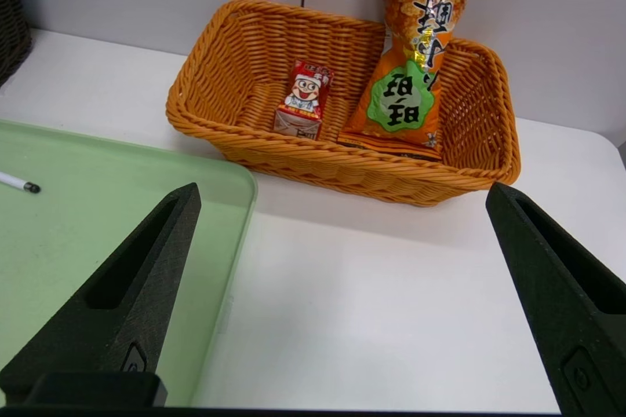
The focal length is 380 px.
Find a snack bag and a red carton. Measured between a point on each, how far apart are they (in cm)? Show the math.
Snack bag: at (406, 98), depth ≈ 34.8 cm
Red carton: at (304, 98), depth ≈ 36.6 cm
Offset in the image plane ≈ 9.5 cm
Depth offset = 36.6 - 34.8 = 1.8 cm
Distance = √(offset in the image plane² + depth offset²) = √(9.5² + 1.8²) = 9.7 cm
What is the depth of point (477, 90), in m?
0.386
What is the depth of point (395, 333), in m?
0.307
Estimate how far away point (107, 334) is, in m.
0.066
